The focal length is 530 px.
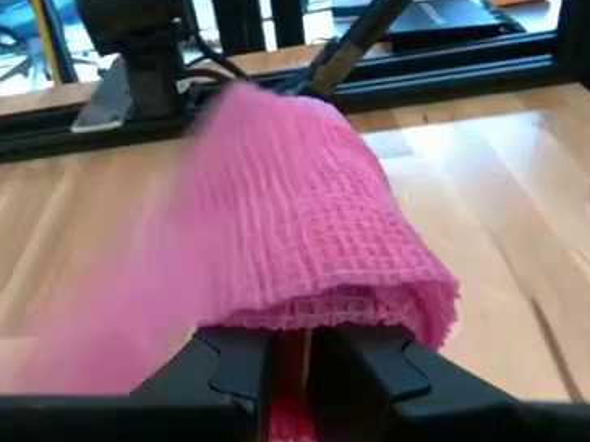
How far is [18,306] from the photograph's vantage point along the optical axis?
0.325 metres

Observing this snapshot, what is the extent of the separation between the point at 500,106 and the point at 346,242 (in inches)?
15.83

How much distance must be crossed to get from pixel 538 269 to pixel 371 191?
23.2cm

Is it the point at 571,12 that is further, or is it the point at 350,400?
the point at 571,12

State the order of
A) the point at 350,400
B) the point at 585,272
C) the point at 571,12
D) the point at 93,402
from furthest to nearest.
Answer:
the point at 571,12 > the point at 585,272 > the point at 350,400 > the point at 93,402

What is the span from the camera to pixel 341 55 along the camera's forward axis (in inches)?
17.27

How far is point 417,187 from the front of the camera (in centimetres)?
37.5

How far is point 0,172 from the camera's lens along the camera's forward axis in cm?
46.8

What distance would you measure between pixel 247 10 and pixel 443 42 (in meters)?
0.380

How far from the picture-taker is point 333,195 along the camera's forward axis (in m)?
0.101

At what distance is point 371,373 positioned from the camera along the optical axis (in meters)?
0.066

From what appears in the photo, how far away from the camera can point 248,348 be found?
0.235 feet

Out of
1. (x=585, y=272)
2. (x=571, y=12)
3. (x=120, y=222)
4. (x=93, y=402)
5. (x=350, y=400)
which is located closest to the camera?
(x=93, y=402)

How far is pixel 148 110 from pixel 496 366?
35.6cm

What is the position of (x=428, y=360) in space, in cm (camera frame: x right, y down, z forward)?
(1.7, 1.8, 7.1)

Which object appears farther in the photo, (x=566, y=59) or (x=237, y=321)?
(x=566, y=59)

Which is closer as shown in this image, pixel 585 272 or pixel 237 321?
pixel 237 321

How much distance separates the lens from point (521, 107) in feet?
1.447

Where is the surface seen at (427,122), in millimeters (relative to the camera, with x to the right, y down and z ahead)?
(105, -81, 442)

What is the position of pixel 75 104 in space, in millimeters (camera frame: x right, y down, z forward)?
(-231, -123, 524)

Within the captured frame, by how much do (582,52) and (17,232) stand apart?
1.556 feet

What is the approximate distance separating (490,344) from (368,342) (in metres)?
0.216

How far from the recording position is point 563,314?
11.04 inches
